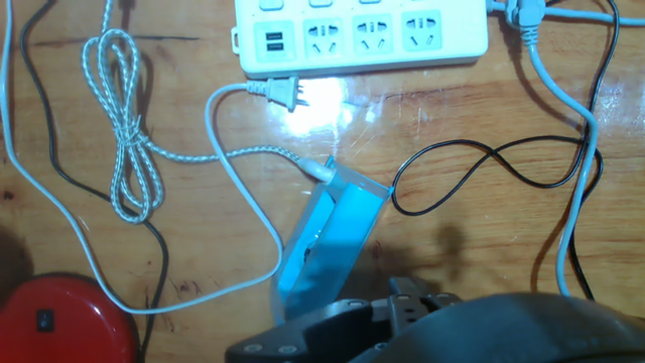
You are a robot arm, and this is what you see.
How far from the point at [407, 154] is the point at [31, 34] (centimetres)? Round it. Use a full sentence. The segment joining the point at [31, 34] and the point at [407, 154] has a length of 36 centimetres.
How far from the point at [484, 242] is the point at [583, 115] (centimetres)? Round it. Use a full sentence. The segment joining the point at [583, 115] and the point at [484, 242] has a length of 14 centimetres.
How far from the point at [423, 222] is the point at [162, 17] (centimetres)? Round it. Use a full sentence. The segment joining the point at [162, 17] and the point at [423, 222] has a length of 31 centimetres.
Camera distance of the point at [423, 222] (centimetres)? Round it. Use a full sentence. The z-distance from the camera to the point at [423, 222] is 43 centimetres.
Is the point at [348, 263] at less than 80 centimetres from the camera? yes
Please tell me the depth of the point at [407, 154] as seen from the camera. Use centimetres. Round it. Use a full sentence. The distance between the lens and the point at [407, 154] is 43 centimetres.
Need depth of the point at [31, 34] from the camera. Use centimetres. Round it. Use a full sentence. The point at [31, 34] appears at a camera distance of 42 centimetres.
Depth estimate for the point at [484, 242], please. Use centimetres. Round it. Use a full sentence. Along the camera's viewing axis, the point at [484, 242] is 44 centimetres out.
